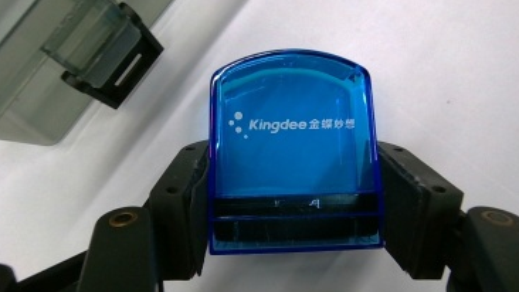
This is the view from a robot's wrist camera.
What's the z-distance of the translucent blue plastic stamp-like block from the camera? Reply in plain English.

The translucent blue plastic stamp-like block appears at a camera distance of 8.1 centimeters.

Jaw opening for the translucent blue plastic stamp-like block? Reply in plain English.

The true width of the translucent blue plastic stamp-like block is 4.5 centimeters.

